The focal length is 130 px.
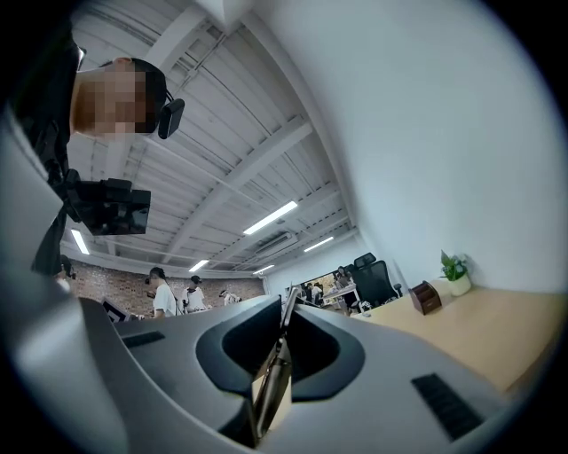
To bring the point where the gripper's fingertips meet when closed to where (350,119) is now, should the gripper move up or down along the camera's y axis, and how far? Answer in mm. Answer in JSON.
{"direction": "up", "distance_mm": 842}

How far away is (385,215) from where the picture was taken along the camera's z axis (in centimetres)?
122.7

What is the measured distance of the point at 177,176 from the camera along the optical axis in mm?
1657

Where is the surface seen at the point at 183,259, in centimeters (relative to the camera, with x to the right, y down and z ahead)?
(-321.3, 106.7, 364.9)

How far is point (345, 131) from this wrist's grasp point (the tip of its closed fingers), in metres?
1.38

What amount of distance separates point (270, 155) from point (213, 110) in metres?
0.89

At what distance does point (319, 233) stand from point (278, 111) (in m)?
3.71

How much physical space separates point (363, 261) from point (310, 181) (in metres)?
1.79

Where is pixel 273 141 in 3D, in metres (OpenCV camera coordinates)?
(-0.126, -1.093, 1.557)

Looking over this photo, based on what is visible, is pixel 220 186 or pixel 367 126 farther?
pixel 220 186

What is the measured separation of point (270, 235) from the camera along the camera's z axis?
160.77 inches

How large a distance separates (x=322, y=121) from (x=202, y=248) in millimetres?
4150

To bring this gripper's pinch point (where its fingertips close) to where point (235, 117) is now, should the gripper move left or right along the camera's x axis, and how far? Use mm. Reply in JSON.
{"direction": "left", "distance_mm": 572}

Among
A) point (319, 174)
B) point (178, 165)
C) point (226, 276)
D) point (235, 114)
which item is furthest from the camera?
point (226, 276)

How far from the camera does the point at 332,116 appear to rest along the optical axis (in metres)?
1.01

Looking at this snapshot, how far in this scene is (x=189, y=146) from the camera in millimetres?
1400

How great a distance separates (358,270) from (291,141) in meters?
1.97

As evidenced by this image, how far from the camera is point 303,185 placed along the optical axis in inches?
106.06

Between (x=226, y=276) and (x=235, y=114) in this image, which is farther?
(x=226, y=276)

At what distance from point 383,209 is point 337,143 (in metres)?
0.94

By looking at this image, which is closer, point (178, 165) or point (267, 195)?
point (178, 165)

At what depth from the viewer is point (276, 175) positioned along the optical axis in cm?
227.9

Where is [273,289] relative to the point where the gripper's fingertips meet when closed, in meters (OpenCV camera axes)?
(-0.365, 2.350, 4.679)

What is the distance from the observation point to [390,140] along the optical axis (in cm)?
52.8

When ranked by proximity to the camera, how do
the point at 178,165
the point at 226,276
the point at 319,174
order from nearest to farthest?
the point at 178,165, the point at 319,174, the point at 226,276

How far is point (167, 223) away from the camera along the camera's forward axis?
2346mm

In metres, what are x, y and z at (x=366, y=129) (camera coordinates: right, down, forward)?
(0.541, -0.626, 0.676)
